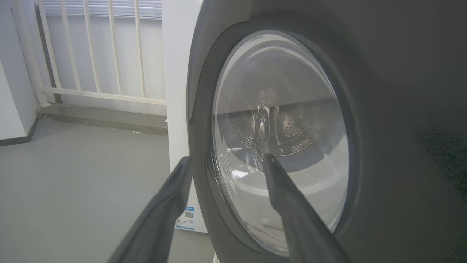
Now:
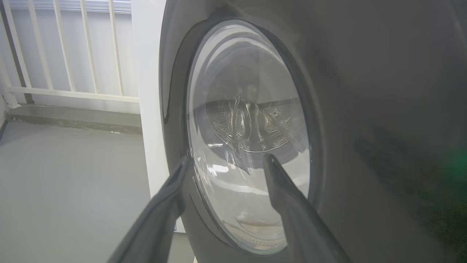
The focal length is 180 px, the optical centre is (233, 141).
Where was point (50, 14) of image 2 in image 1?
[80, 20]
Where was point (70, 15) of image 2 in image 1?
[99, 21]
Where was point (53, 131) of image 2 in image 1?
[79, 129]
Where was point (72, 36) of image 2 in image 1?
[100, 40]
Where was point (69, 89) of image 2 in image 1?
[95, 90]
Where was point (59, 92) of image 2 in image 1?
[86, 93]
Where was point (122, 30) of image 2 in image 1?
[146, 34]
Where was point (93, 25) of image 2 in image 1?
[120, 30]
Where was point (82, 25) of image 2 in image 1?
[109, 29]
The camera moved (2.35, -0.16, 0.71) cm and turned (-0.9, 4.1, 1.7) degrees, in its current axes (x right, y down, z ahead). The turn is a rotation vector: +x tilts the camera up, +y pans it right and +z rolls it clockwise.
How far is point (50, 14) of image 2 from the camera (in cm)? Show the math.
Match in image 1: (80, 20)
Lens distortion: too large to triangulate
Estimated depth ≈ 107.2 cm
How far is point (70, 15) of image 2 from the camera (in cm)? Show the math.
Match in image 1: (99, 21)
Lens distortion: too large to triangulate
Estimated depth ≈ 108.3 cm
